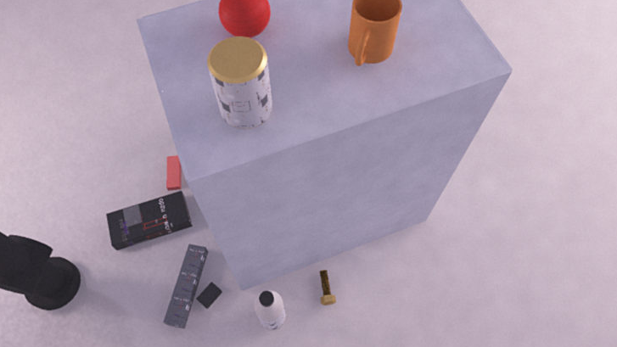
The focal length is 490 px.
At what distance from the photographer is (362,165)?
0.805 metres

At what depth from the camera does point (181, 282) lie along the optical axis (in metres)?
1.135

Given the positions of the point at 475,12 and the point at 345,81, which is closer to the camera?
the point at 345,81

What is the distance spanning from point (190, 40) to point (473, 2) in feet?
3.829

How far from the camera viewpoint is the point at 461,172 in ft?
4.294

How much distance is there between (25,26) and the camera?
1.553 m

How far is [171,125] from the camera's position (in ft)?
2.221

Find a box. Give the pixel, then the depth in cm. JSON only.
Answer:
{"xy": [148, 221], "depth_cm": 120.3}

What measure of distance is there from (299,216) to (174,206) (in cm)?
46.1

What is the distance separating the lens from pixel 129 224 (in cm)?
119.8

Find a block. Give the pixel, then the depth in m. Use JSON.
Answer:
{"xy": [209, 295], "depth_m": 1.131}

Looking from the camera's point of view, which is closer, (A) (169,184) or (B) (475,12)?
(A) (169,184)

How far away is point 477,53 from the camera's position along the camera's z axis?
2.415 feet

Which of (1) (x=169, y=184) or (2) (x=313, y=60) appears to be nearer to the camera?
(2) (x=313, y=60)

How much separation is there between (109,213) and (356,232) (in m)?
0.619

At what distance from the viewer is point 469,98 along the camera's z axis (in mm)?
743

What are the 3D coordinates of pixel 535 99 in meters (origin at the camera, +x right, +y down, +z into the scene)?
(0.657, -0.214, 1.418)

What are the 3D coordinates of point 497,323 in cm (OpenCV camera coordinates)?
(43.5, 34.6, 112.9)

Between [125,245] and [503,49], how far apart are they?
123.4cm
